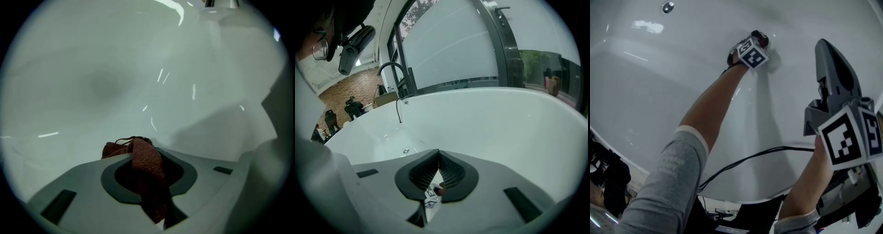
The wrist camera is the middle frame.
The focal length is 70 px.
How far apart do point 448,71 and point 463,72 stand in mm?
185

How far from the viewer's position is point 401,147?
655mm

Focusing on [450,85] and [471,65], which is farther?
[450,85]

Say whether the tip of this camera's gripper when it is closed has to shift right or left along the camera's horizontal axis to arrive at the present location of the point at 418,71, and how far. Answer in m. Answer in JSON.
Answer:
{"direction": "left", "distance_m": 0.369}

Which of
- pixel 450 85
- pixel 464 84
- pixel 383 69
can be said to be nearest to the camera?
pixel 464 84

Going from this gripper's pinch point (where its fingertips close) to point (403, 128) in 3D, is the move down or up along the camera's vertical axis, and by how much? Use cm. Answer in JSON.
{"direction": "down", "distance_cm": 10.1}

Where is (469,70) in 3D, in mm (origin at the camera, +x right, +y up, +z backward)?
(262, 427, -538)

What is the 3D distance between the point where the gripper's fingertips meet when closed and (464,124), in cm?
15.1

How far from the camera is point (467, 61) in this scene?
500 mm

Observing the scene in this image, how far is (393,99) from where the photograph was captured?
123.1cm

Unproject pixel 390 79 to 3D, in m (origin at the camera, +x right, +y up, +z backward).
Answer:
(-1.562, 1.177, -1.714)

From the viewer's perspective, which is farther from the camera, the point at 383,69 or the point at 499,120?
the point at 383,69

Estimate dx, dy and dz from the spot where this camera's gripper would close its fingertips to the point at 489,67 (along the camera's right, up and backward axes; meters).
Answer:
(0.398, 0.453, -0.302)

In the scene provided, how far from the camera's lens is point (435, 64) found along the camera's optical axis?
2.428 feet

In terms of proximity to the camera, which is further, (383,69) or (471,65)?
(383,69)

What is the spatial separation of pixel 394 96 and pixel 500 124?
1596mm

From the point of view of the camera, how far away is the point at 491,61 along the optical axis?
1.227ft

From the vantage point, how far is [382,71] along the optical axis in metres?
1.533

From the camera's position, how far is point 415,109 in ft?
1.384

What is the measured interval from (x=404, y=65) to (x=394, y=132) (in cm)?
136.5

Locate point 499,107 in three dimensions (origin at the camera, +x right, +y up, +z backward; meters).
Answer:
(0.144, 0.025, -0.139)

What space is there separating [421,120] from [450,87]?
0.561 m

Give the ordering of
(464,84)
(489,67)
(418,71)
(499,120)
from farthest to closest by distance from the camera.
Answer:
1. (418,71)
2. (464,84)
3. (489,67)
4. (499,120)

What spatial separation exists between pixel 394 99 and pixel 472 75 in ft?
4.631

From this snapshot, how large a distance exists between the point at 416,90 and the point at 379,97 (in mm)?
1143

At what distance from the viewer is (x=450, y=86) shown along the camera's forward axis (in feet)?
2.508

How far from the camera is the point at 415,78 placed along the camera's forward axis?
3.814 feet
